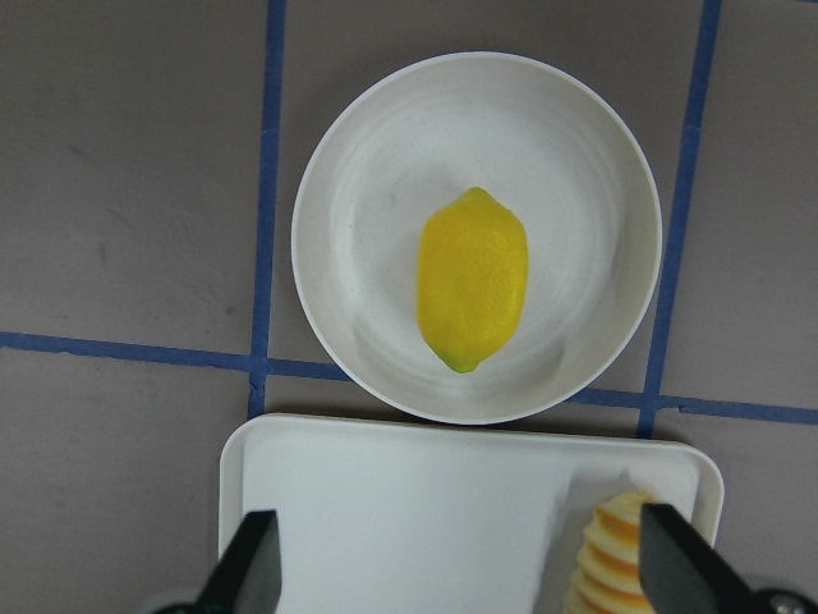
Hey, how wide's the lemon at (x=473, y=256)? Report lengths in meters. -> roughly 0.052 m
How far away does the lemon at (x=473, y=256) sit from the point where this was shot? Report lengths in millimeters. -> roughly 282 mm
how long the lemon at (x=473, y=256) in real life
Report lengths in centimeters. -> roughly 9.5 cm
